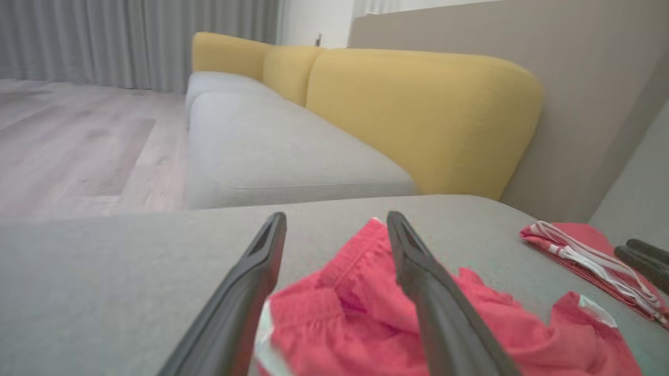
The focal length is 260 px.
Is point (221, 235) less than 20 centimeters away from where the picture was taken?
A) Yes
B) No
B)
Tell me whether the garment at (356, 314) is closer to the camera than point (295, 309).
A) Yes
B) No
B)
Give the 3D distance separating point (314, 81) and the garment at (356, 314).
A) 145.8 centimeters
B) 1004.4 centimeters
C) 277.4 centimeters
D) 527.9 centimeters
A)
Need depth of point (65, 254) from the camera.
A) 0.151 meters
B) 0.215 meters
B)
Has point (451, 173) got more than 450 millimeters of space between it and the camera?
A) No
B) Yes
B)
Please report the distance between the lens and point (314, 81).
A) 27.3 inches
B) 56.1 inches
B)
